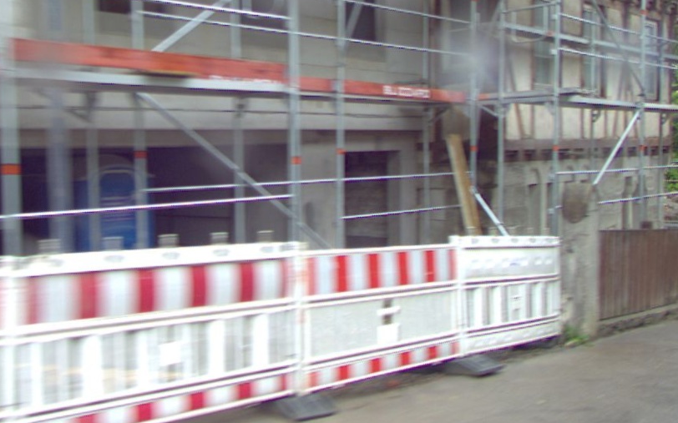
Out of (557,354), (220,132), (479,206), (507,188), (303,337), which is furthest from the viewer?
(507,188)

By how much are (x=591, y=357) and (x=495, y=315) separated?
3.40 ft

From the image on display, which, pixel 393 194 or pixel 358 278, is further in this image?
pixel 393 194

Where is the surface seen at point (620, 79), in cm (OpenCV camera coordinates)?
(499, -233, 1680)

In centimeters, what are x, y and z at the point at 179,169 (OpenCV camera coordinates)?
(-258, -66, 1332)

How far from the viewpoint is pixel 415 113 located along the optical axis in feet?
44.4

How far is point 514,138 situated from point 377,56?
246cm

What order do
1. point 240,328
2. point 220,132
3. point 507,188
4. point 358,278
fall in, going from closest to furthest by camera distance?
1. point 358,278
2. point 220,132
3. point 240,328
4. point 507,188

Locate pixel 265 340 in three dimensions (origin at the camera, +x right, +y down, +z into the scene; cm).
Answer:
(-81, 137, 917)

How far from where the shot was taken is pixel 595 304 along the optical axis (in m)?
8.98

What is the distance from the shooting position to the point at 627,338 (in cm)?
932

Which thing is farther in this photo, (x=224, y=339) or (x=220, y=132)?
(x=220, y=132)

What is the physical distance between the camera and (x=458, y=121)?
1366 cm

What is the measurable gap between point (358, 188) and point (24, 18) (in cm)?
885

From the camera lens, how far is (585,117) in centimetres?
1562

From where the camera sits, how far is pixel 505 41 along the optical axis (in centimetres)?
1321

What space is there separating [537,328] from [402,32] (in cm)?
596

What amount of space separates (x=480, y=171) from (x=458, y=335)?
21.1ft

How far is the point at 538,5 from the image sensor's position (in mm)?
14408

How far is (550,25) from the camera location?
43.8 ft

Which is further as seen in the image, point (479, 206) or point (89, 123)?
point (479, 206)

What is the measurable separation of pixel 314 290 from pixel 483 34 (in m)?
8.38

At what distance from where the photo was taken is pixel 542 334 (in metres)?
8.61
